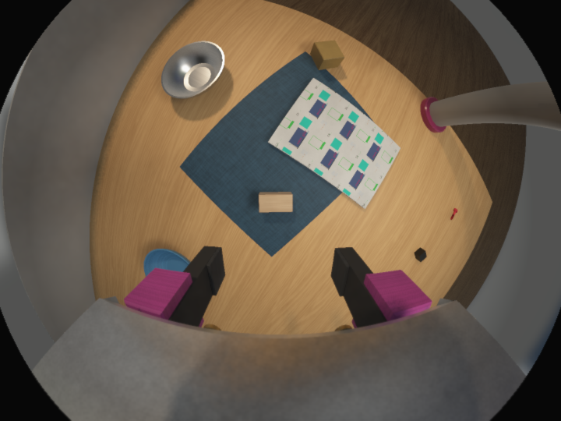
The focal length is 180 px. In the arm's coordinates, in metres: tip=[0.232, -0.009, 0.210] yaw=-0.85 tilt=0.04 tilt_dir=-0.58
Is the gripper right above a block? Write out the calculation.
Block: pixel (275, 202)
Going straight down, the gripper lands at: (274, 200)
Offset right in the picture ≈ 0.002 m
Offset up in the picture ≈ -0.003 m
Picture right, in the arm's axes = (cos(yaw), sin(yaw)) = (cos(-0.85), sin(-0.85)) = (0.660, -0.751)
Picture up, in the arm's axes = (-sin(yaw), cos(yaw)) = (0.751, 0.660)
Move = offset right × picture right + offset up × picture up = 0.002 × (0.660, -0.751) + (-0.003) × (0.751, 0.660) = (-0.001, -0.003) m
New position = tip + move = (0.232, -0.009) + (-0.001, -0.003) = (0.231, -0.012) m
Length of the move = √((-0.001)² + (-0.003)²) = 0.003 m
Lined up (within 0.02 m)? 0.003 < 0.02, so yes
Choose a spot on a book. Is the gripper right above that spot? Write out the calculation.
Book: pixel (336, 142)
Going straight down, the gripper lands at: (274, 200)
Offset right in the picture ≈ 0.111 m
Offset up in the picture ≈ 0.105 m
Picture right, in the arm's axes = (cos(yaw), sin(yaw)) = (cos(-0.85), sin(-0.85)) = (0.660, -0.751)
Picture up, in the arm's axes = (-sin(yaw), cos(yaw)) = (0.751, 0.660)
Move = offset right × picture right + offset up × picture up = 0.111 × (0.660, -0.751) + 0.105 × (0.751, 0.660) = (0.152, -0.014) m
New position = tip + move = (0.232, -0.009) + (0.152, -0.014) = (0.384, -0.023) m
Length of the move = √(0.152² + (-0.014)²) = 0.153 m
Lined up (within 0.02 m)? 0.153 ≥ 0.02, so no
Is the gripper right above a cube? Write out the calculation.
Cube: pixel (326, 54)
Going straight down, the gripper lands at: (274, 200)
Offset right in the picture ≈ 0.088 m
Offset up in the picture ≈ 0.267 m
Picture right, in the arm's axes = (cos(yaw), sin(yaw)) = (cos(-0.85), sin(-0.85)) = (0.660, -0.751)
Picture up, in the arm's axes = (-sin(yaw), cos(yaw)) = (0.751, 0.660)
Move = offset right × picture right + offset up × picture up = 0.088 × (0.660, -0.751) + 0.267 × (0.751, 0.660) = (0.259, 0.110) m
New position = tip + move = (0.232, -0.009) + (0.259, 0.110) = (0.491, 0.101) m
Length of the move = √(0.259² + 0.110²) = 0.281 m
Lined up (within 0.02 m)? 0.281 ≥ 0.02, so no
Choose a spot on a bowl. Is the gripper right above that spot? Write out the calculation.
Bowl: pixel (192, 70)
Going straight down, the gripper lands at: (274, 200)
Offset right in the picture ≈ -0.165 m
Offset up in the picture ≈ 0.264 m
Picture right, in the arm's axes = (cos(yaw), sin(yaw)) = (cos(-0.85), sin(-0.85)) = (0.660, -0.751)
Picture up, in the arm's axes = (-sin(yaw), cos(yaw)) = (0.751, 0.660)
Move = offset right × picture right + offset up × picture up = -0.165 × (0.660, -0.751) + 0.264 × (0.751, 0.660) = (0.089, 0.298) m
New position = tip + move = (0.232, -0.009) + (0.089, 0.298) = (0.321, 0.289) m
Length of the move = √(0.089² + 0.298²) = 0.311 m
Lined up (within 0.02 m)? 0.311 ≥ 0.02, so no
